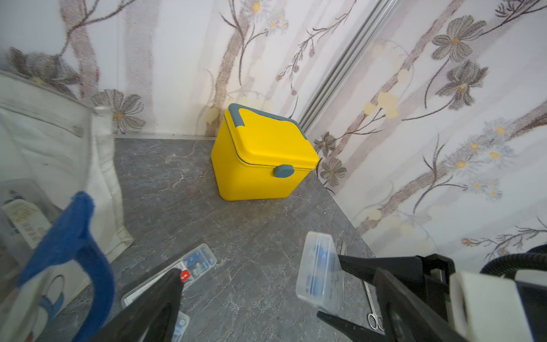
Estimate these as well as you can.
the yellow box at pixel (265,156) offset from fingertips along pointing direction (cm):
26.7
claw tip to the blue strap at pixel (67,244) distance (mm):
108
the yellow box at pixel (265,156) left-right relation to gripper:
left
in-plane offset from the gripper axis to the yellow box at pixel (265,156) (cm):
left 2.4 / down 5.2
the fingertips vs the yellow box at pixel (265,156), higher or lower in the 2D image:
lower
